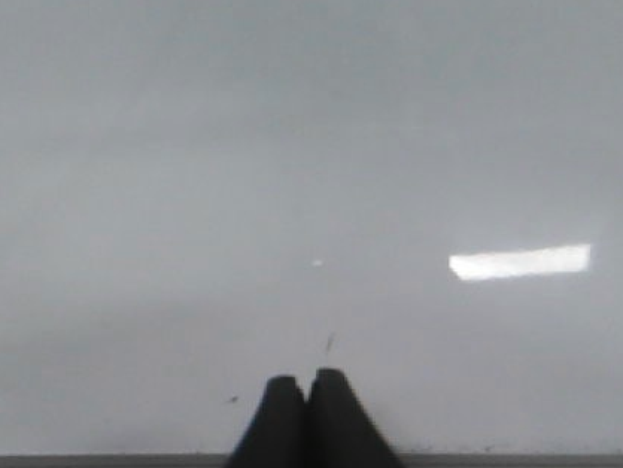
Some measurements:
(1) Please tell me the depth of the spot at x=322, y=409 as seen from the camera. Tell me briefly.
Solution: 3.9 inches or so.
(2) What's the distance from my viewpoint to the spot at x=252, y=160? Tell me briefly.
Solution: Around 6.2 inches.
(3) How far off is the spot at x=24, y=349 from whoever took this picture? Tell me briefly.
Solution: 6.6 inches from the camera.
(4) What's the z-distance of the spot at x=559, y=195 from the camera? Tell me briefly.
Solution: About 5.9 inches from the camera.
